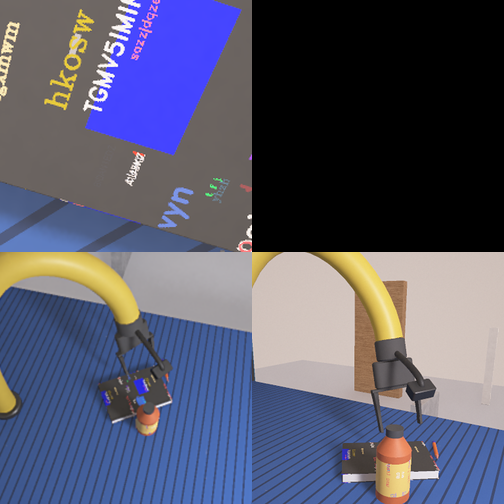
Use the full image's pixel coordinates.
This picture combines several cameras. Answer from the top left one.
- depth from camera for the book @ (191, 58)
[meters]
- approximately 0.147 meters
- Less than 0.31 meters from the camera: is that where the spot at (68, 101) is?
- yes
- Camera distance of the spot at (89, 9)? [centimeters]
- approximately 14.0 centimeters
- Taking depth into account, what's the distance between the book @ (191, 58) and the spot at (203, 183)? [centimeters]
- approximately 4.3 centimeters
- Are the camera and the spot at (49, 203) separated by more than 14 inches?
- no
